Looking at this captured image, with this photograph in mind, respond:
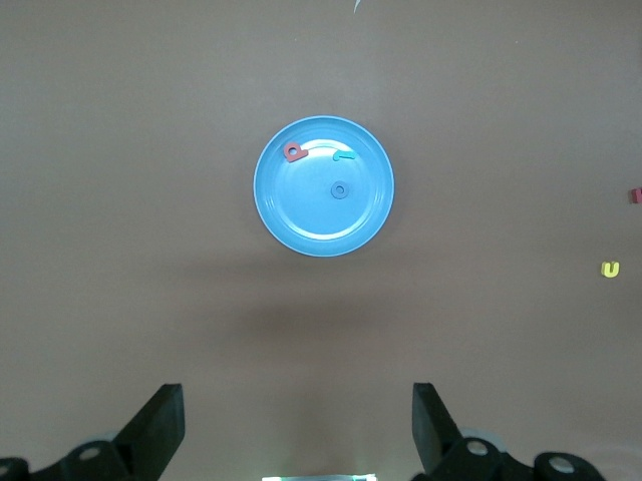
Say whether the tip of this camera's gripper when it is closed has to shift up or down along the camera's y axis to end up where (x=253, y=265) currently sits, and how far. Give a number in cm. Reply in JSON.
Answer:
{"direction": "up", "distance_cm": 3.2}

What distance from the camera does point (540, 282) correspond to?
61.7 cm

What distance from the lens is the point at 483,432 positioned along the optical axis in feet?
2.17

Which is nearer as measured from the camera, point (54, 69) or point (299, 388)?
point (54, 69)

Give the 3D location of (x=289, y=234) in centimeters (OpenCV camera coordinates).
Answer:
(-5.1, -1.4, 56.7)

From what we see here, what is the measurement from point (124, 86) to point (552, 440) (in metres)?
0.89

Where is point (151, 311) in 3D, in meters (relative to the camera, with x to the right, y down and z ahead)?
(-0.266, 0.103, 0.599)

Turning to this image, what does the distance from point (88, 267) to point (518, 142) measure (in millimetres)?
666

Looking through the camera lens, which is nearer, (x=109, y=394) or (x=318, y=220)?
(x=318, y=220)

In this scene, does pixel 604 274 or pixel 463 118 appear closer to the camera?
pixel 463 118

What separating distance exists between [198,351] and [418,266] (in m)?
0.37

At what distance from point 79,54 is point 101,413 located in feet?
1.79

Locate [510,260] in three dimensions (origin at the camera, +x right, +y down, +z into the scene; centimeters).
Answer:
(29.2, 2.4, 60.7)

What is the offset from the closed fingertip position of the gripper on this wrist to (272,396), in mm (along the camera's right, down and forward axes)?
(-75, 187, 473)

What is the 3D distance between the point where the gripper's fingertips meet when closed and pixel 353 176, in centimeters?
43.3

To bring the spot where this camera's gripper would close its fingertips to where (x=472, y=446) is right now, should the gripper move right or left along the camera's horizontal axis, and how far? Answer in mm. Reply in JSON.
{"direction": "right", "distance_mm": 51}

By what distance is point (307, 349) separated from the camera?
2.044 ft

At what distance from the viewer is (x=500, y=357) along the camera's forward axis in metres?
0.64

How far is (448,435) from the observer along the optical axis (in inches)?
4.49

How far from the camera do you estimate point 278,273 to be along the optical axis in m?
0.59

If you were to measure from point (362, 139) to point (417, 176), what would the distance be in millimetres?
101

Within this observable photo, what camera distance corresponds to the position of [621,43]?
1.792ft

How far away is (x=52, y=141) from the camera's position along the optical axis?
0.54 meters

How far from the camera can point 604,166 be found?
0.58 meters

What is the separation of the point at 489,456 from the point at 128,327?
615 mm
